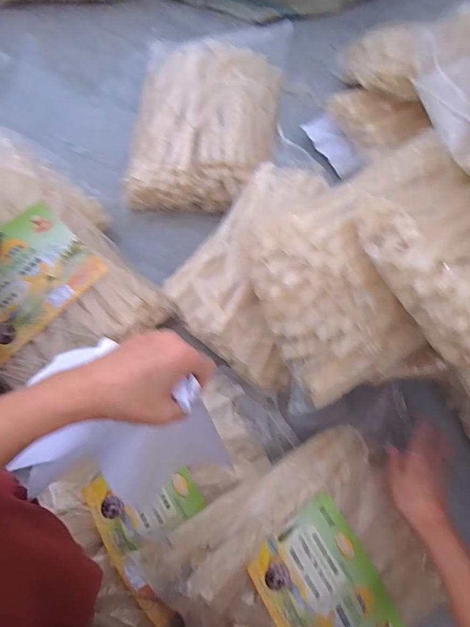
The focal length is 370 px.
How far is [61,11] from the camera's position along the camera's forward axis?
0.836 metres

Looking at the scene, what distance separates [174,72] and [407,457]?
0.789m

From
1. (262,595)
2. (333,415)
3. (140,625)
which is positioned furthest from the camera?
(333,415)

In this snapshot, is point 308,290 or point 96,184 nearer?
point 308,290

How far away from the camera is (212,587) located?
0.429 meters

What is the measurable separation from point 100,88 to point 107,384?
2.623 feet

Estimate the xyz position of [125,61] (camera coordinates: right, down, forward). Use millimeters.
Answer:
(-249, -572, 831)

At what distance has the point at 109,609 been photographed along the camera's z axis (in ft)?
1.562

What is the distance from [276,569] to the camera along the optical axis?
0.454 meters

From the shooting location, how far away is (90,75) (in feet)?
2.718

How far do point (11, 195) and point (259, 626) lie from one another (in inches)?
25.39

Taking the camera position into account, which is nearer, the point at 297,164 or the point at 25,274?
the point at 25,274

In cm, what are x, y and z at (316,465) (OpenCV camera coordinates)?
(11.2, 21.0, 51.7)

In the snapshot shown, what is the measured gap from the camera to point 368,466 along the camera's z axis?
53.0cm

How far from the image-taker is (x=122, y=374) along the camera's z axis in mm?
291

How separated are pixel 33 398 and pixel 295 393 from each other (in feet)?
1.059

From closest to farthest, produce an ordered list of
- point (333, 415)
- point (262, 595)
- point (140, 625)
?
1. point (262, 595)
2. point (140, 625)
3. point (333, 415)

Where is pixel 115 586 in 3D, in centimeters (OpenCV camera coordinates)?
(-15.5, 35.3, 48.2)

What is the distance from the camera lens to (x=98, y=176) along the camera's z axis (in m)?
0.688

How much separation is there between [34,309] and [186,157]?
36.4 centimetres

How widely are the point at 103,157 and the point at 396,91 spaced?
551 mm

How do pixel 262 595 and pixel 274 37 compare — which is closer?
pixel 262 595

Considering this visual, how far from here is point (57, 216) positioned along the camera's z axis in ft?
1.800
